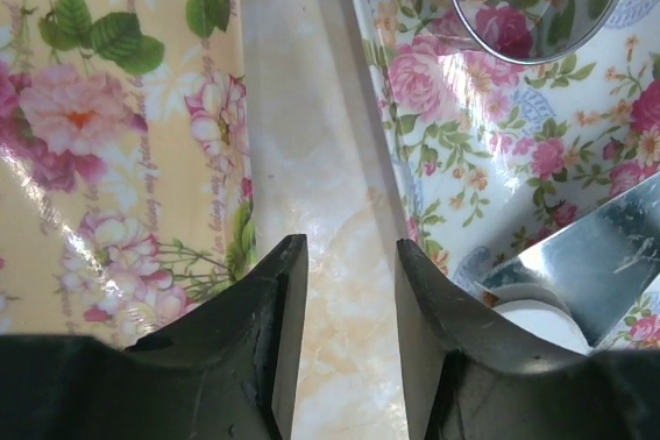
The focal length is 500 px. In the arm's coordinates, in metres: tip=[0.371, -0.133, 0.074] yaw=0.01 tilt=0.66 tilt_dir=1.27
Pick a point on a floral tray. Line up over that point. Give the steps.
Floral tray: at (522, 141)
Where the gripper would land: (314, 202)
Error right in the picture ~ 0.090 m
Error up in the picture ~ 0.021 m
Picture right, in the arm's axes = (cos(yaw), sin(yaw)) = (cos(0.01), sin(0.01)) = (1.000, 0.010)
Picture up, in the arm's axes = (-sin(yaw), cos(yaw)) = (-0.010, 1.000)
Move = error right * picture right + error up * picture up = 0.090 * (1.000, 0.010) + 0.021 * (-0.010, 1.000) = (0.090, 0.022) m
New position = tip + move = (0.371, -0.133) + (0.090, 0.022) = (0.461, -0.111) m
Length of the move = sqrt(0.090**2 + 0.022**2) = 0.093 m
Lined up to begin with (within 0.02 m)? 0.093 >= 0.02, so no
